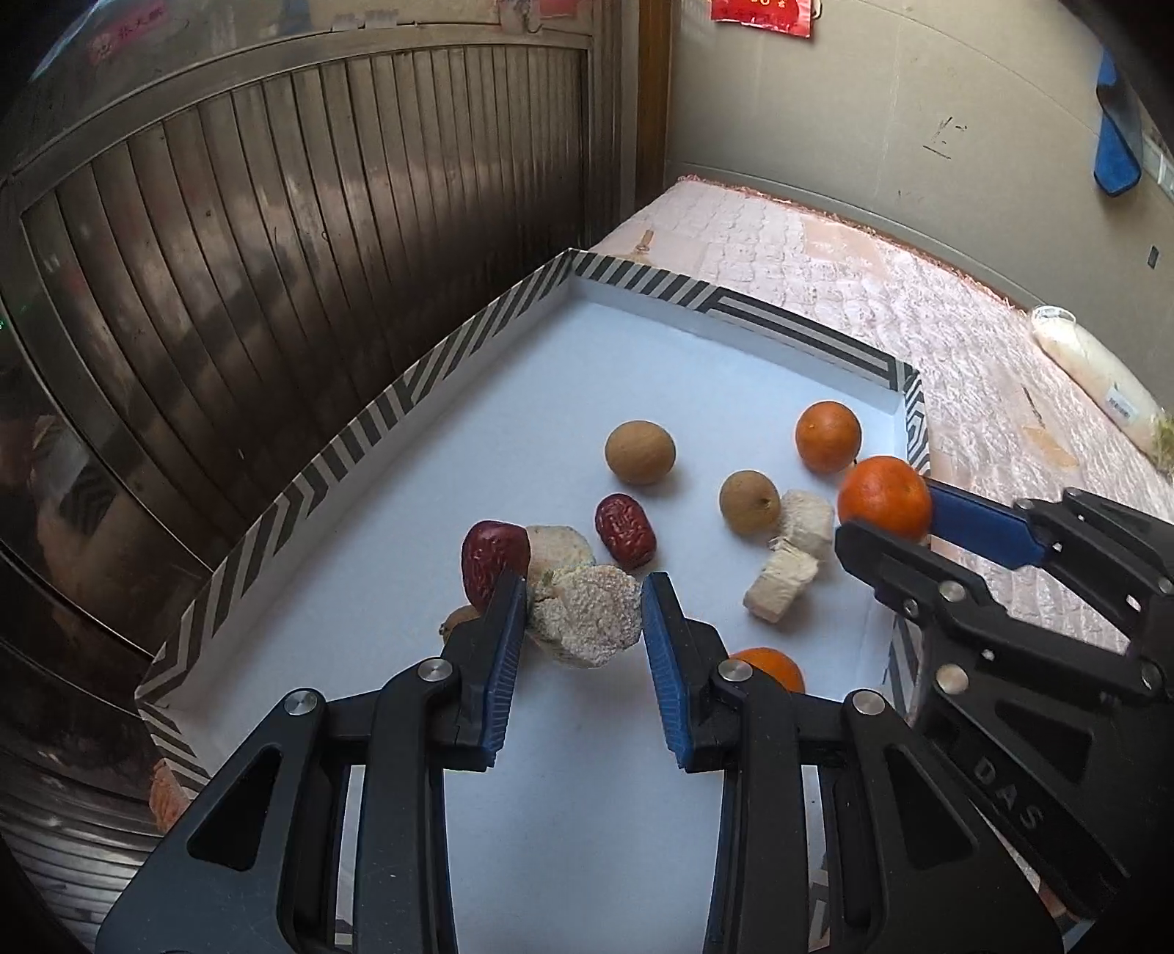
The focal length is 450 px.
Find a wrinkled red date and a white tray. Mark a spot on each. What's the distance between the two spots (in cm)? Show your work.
Wrinkled red date: at (621, 525), depth ≈ 16.1 cm
White tray: at (585, 842), depth ≈ 10.6 cm
Offset in the image plane ≈ 9.6 cm
Depth offset = 16.1 − 10.6 = 5.5 cm
Straight-line distance = √(offset in the image plane² + depth offset²) = √(9.6² + 5.5²) = 11.1 cm
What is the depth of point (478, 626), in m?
0.094
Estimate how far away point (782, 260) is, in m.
0.349
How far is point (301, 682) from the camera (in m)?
0.134
